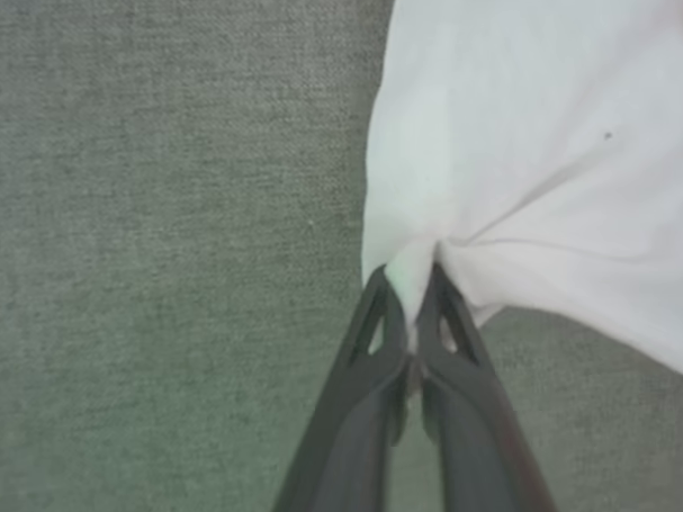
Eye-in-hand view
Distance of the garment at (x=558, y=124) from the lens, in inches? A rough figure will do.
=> 4 inches
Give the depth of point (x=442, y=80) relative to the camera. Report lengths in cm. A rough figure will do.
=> 10 centimeters
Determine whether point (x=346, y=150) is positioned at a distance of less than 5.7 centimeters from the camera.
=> no
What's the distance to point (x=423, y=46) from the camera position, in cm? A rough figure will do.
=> 10 centimeters
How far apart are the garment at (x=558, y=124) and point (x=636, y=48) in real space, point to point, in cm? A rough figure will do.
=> 3 centimeters
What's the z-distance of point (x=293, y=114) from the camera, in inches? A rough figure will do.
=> 4 inches
